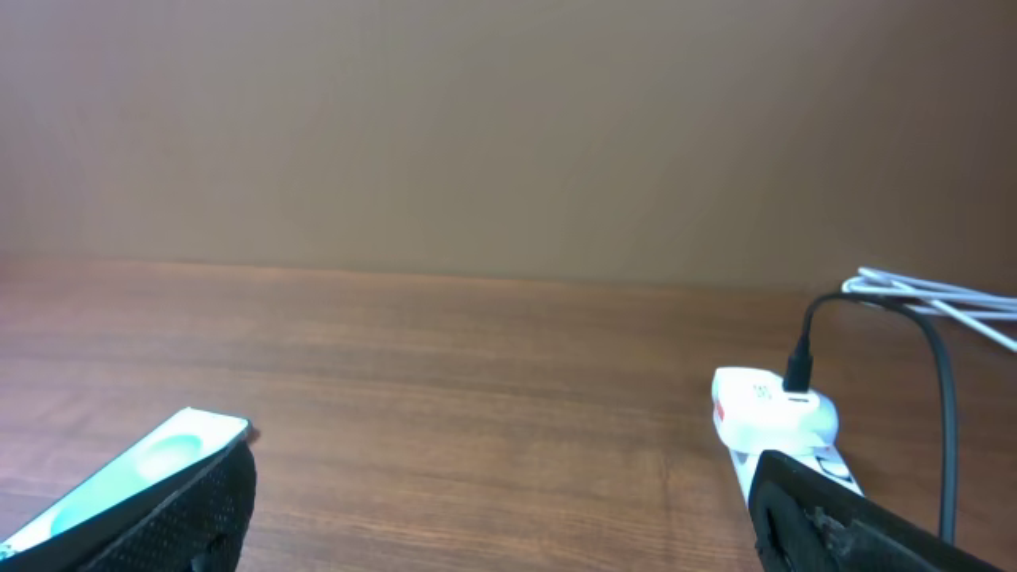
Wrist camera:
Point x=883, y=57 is ten inches above the work surface.
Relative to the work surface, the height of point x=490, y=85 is nine inches.
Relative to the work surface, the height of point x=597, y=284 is zero inches.
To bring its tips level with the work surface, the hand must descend seven inches.
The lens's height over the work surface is ten inches.
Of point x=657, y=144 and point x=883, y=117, point x=883, y=117 is higher.
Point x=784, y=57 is ten inches above the work surface.
